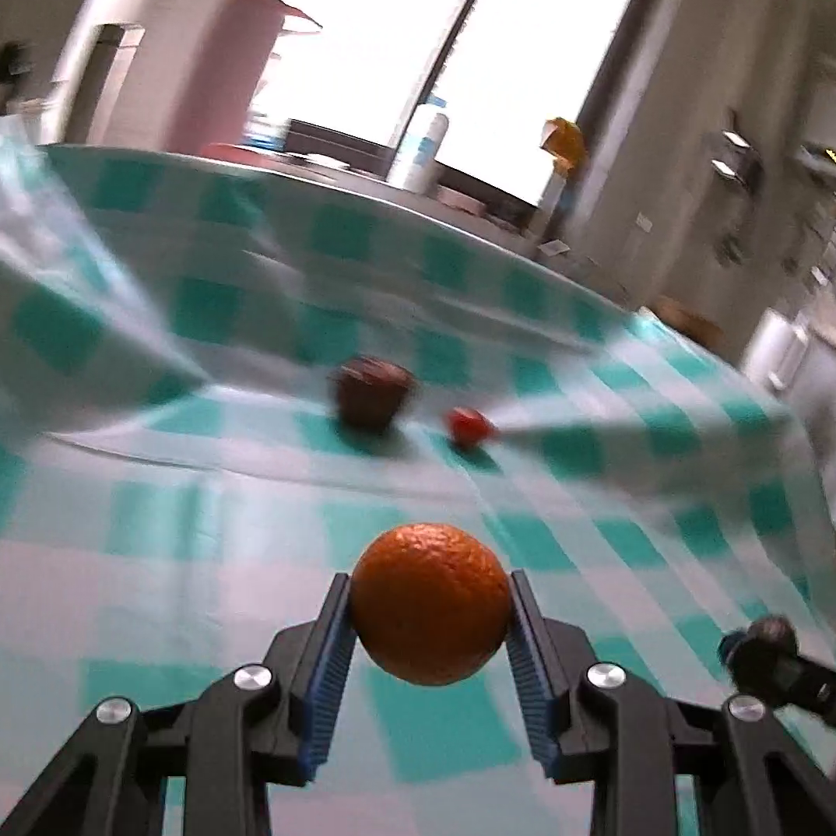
Edge to edge, how wide is the orange (cm)?
Answer: around 3.5 cm
Tell which is farther away: the orange or the teal-and-white checked plastic cloth.
Answer: the teal-and-white checked plastic cloth
between the small red fruit and the white bottle which is further from camera
Answer: the white bottle
how far is the small red fruit near (471, 430) from the orange near (427, 602) in real life
I need it in cm.
Answer: around 31.1 cm
